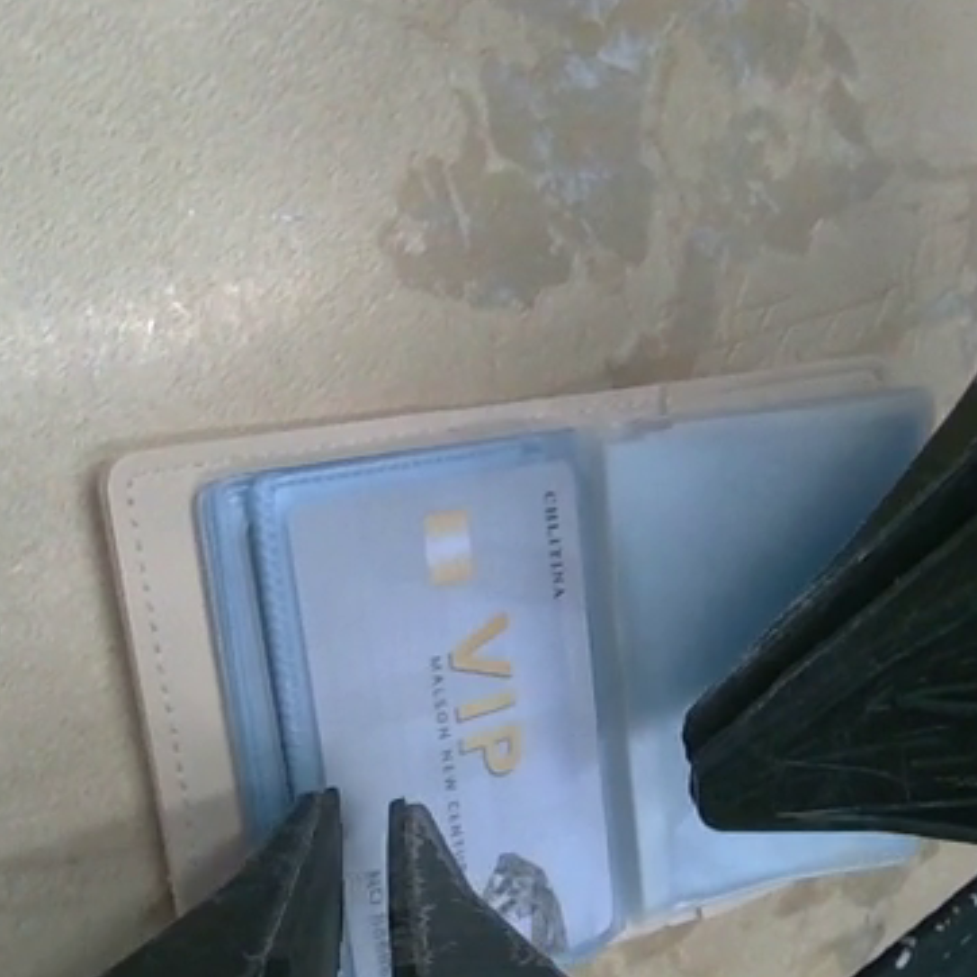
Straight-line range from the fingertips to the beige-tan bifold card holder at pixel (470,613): 4 cm.
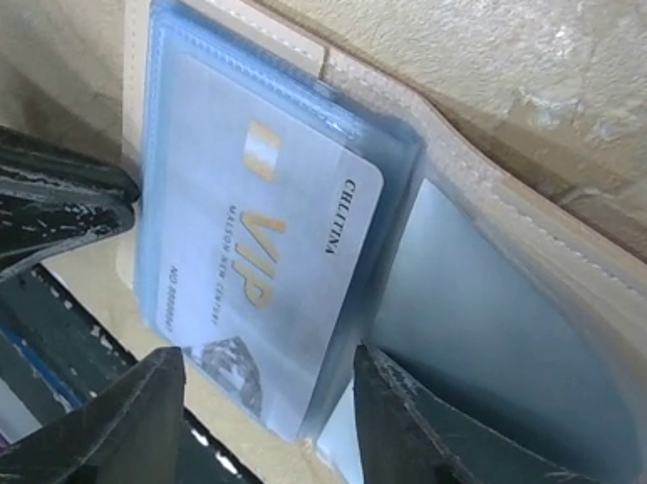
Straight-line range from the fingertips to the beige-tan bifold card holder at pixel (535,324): 6 cm.
